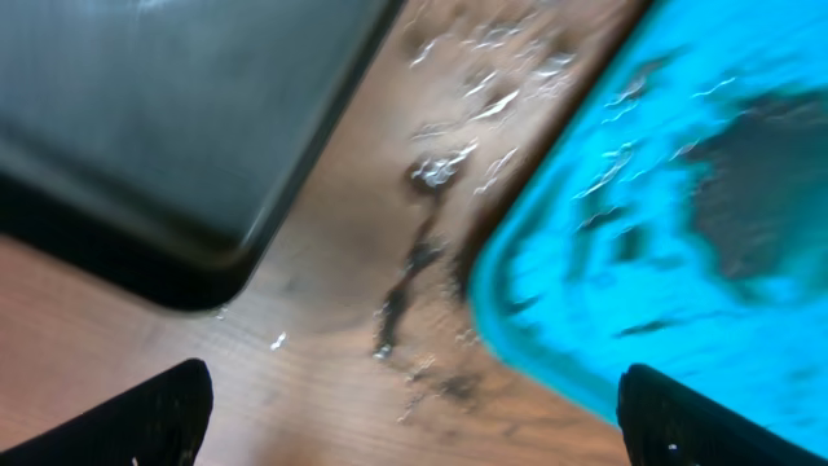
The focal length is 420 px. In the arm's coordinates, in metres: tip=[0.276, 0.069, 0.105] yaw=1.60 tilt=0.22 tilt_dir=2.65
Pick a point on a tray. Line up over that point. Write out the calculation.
Tray: at (651, 264)
Going straight down, the gripper lands at: (387, 244)
Error right in the picture ≈ 0.136 m
Error up in the picture ≈ -0.013 m
Picture right, in the arm's axes = (cos(yaw), sin(yaw)) = (cos(1.60), sin(1.60)) = (-0.029, 1.000)
Picture up, in the arm's axes = (-sin(yaw), cos(yaw)) = (-1.000, -0.029)
Move = error right × picture right + error up × picture up = 0.136 × (-0.029, 1.000) + (-0.013) × (-1.000, -0.029) = (0.009, 0.136) m
Target = tip + move = (0.276, 0.069) + (0.009, 0.136) = (0.285, 0.205) m
Length of the move = √(0.009² + 0.136²) = 0.136 m
Already lined up (within 0.02 m)? 0.136 ≥ 0.02, so no
